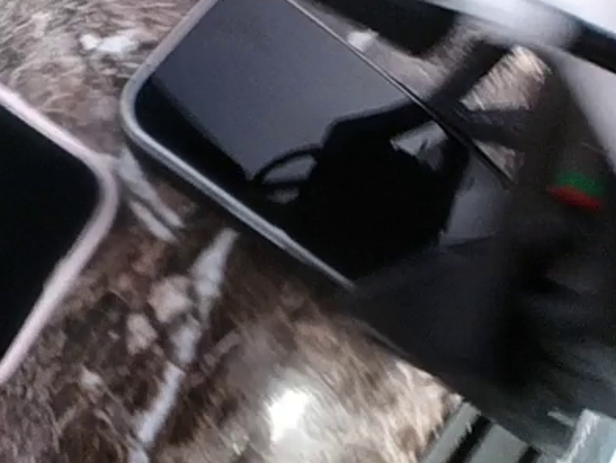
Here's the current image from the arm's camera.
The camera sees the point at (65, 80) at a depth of 15.4 centimeters.
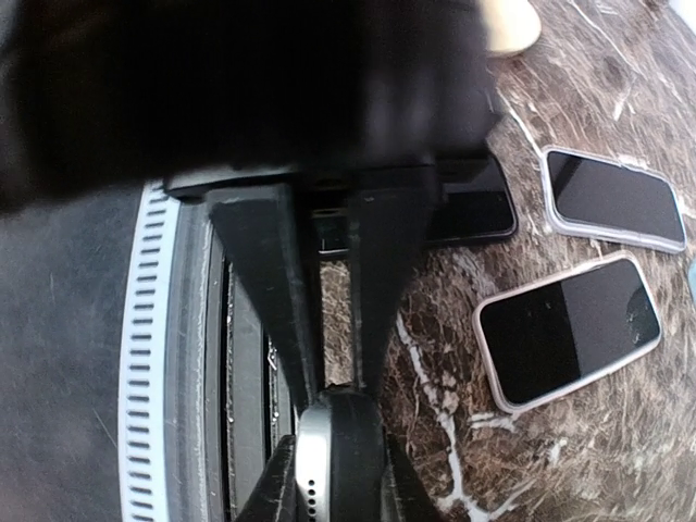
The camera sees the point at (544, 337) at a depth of 21.2 centimeters.
